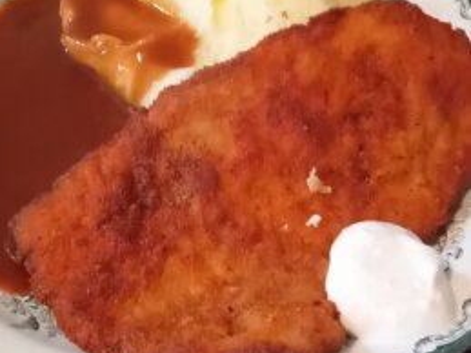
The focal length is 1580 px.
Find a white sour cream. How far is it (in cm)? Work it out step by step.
Location: (388, 284)
Opposite edges: (335, 241), (444, 332)
Span in pixels = √((444 − 335)² + (332 − 241)²) = 142 px
Physical span ≈ 5.4 cm
Depth = focal length × physical span / span in pixels = 1580 × 5.4 / 142 = 60.1 cm
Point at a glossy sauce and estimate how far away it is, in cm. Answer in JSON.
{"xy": [6, 126], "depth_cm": 68.0}
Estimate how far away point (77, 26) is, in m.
0.72
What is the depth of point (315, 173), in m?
0.63
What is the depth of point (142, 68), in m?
0.71
